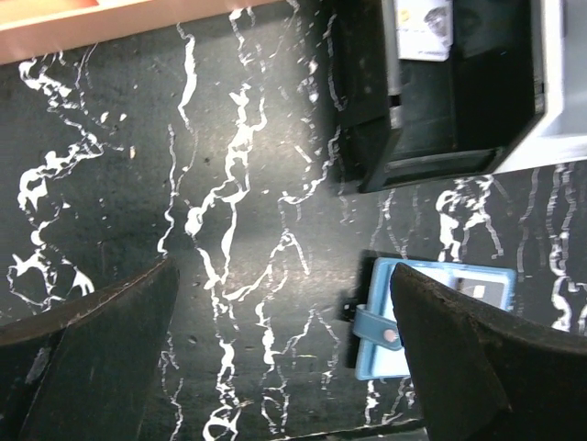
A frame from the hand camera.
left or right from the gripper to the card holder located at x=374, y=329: right
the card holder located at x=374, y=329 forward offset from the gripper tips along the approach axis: 34 millimetres
